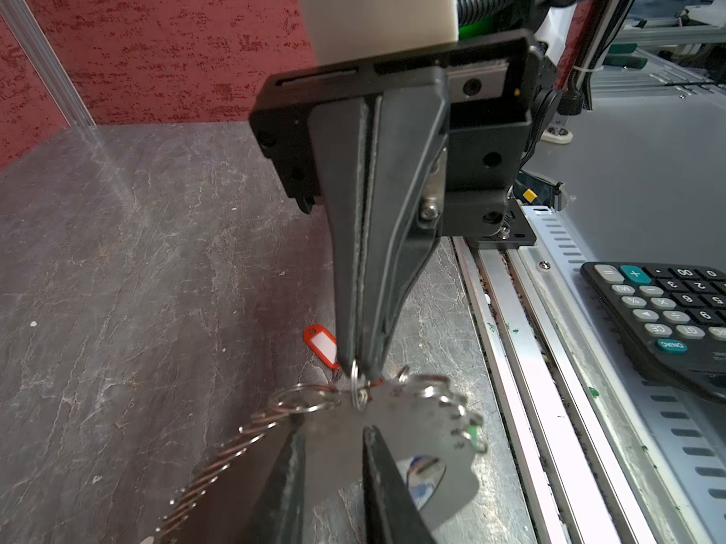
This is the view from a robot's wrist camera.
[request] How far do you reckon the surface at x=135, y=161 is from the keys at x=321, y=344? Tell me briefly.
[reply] A string stretched from the surface at x=135, y=161 to the keys at x=321, y=344 would measure 18.3 inches.
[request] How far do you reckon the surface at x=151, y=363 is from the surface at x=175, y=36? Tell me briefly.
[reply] A string stretched from the surface at x=151, y=363 to the surface at x=175, y=36 would measure 23.2 inches.
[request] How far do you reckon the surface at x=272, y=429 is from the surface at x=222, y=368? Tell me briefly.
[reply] A string stretched from the surface at x=272, y=429 to the surface at x=222, y=368 would measure 7.1 inches.
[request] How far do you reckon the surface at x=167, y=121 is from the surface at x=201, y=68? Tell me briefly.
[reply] A string stretched from the surface at x=167, y=121 to the surface at x=201, y=68 would measure 5.9 inches.
